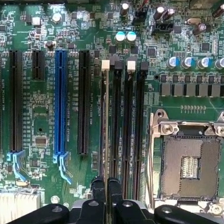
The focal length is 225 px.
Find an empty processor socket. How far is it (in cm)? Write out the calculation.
Position in the image: (191, 162)
Endpoints: (188, 199), (192, 136)
Span in the image = √((192 - 188)² + (199 - 136)²) = 63 px
True span ≈ 5.7 cm
Distance = focal length × true span / span in the image = 225 × 5.7 / 63 = 20.4 cm
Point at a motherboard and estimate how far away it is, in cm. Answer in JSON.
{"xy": [40, 122], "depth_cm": 20.5}
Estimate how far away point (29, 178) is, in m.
0.210
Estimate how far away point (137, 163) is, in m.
0.200
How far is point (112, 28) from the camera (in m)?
0.196
